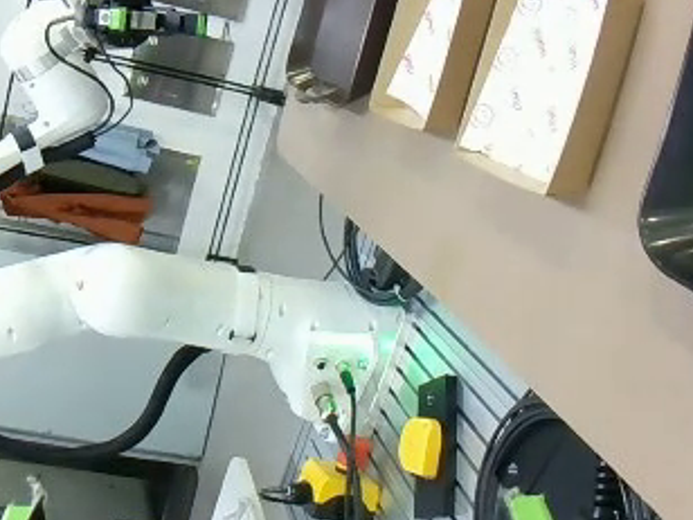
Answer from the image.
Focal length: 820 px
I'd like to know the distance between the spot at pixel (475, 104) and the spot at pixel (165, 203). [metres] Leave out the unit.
3.97
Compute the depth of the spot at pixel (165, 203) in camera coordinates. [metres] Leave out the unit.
4.41
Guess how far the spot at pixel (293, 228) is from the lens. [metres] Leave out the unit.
3.88
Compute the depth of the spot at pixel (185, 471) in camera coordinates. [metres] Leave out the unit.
4.59
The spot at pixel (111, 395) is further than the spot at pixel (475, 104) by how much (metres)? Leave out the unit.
3.74
